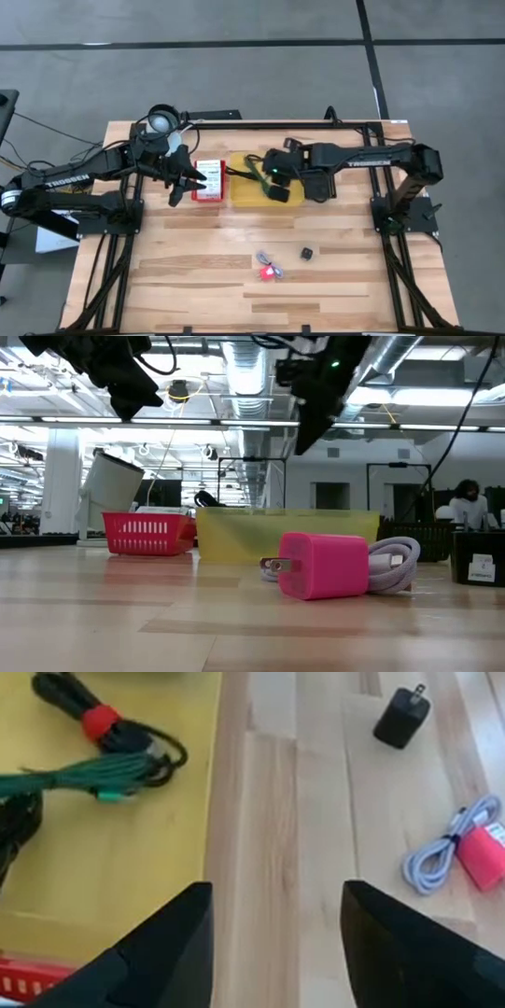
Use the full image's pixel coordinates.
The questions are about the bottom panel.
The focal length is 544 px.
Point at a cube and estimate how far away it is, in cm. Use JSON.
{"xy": [402, 718], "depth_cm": 45.7}
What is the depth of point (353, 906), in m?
0.10
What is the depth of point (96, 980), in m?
0.07
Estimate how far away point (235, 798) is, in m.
0.41
